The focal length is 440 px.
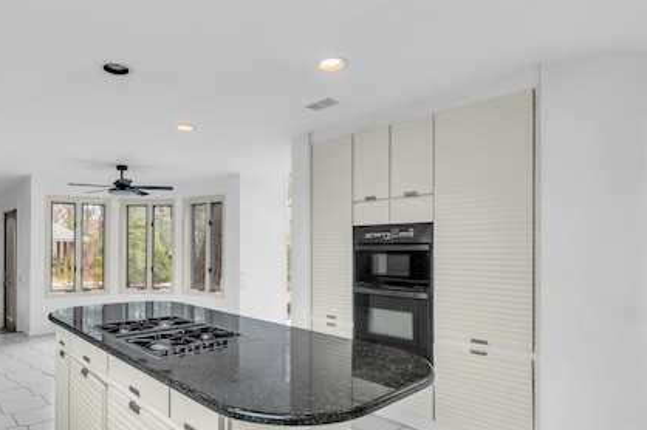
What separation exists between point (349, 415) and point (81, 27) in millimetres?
2082

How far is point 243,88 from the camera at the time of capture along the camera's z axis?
2975 mm

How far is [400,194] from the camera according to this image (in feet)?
11.4

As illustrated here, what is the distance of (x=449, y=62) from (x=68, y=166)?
192 inches

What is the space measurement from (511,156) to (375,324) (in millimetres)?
1548

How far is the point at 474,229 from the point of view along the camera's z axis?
10.1ft

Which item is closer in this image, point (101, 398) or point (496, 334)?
point (101, 398)

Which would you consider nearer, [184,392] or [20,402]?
[184,392]

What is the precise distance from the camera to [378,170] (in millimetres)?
3619

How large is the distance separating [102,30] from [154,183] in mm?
5243

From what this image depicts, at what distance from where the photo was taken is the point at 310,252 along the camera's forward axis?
4041 millimetres

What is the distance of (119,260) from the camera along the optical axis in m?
6.82

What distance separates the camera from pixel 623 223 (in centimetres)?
262

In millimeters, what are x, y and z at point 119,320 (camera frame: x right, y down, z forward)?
(-1221, 636, 2482)

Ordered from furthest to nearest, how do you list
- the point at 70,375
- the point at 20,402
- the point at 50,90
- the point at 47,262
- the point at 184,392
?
the point at 47,262 → the point at 20,402 → the point at 50,90 → the point at 70,375 → the point at 184,392

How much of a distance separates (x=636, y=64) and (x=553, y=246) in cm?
105

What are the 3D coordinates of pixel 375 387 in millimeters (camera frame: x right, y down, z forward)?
(165, 576, 1476)

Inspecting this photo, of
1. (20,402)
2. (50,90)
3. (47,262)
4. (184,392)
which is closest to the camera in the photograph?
(184,392)

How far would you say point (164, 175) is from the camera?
251 inches

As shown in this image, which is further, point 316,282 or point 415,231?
point 316,282

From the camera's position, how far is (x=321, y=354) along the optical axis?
1886 mm

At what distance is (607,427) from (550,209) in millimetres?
1225

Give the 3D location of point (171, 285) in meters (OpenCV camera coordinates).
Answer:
(-2.56, 1.18, 7.08)
